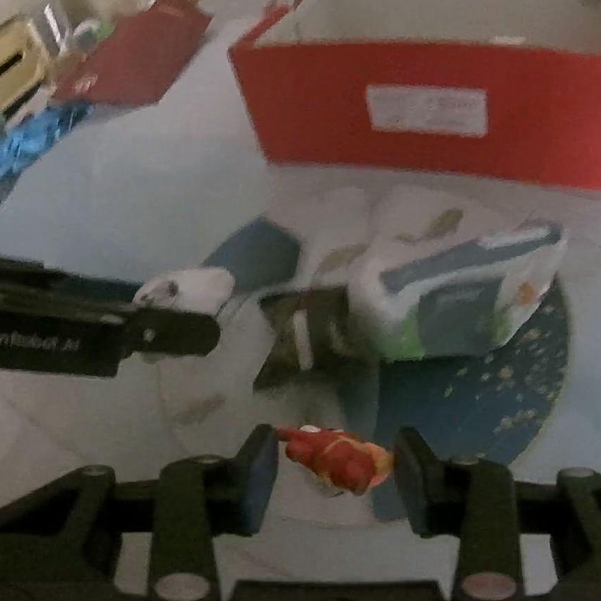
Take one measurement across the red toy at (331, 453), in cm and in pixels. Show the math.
Physical span ≈ 1.5 cm
Edges: (320, 479), (342, 431)
Span in pixels = √((342 - 320)² + (479 - 431)²) = 53 px
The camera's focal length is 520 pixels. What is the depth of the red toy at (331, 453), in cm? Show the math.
Depth = focal length · physical span / span in pixels = 520 · 1.5 / 53 = 14.7 cm
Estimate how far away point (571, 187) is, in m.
0.33
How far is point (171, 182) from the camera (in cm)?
43.8
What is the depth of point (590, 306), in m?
0.27
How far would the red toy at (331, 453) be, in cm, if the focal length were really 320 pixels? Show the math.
Depth = focal length · physical span / span in pixels = 320 · 1.5 / 53 = 9.1 cm
